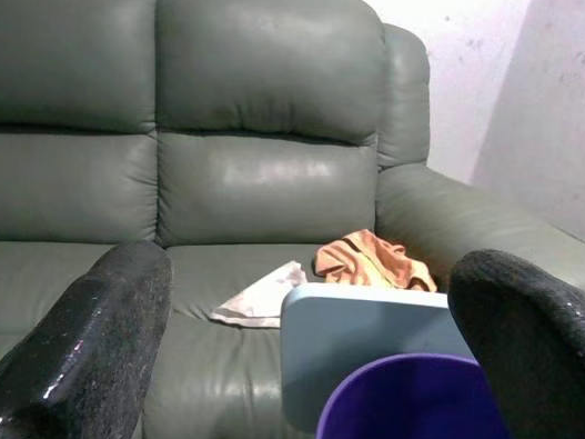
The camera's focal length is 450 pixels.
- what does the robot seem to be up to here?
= it looks like it may be tidying the sofa by putting loose items into containers, though nothing is being moved yet.
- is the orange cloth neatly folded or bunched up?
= it's bunched up in a crumpled heap.
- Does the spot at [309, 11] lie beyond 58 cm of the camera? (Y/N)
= Y
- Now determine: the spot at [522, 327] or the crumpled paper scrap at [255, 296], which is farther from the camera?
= crumpled paper scrap at [255, 296]
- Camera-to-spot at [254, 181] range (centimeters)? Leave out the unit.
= 100.0
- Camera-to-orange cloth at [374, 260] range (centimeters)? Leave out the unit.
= 92.9
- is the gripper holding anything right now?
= no, its fingers are spread apart with nothing gripped between them.
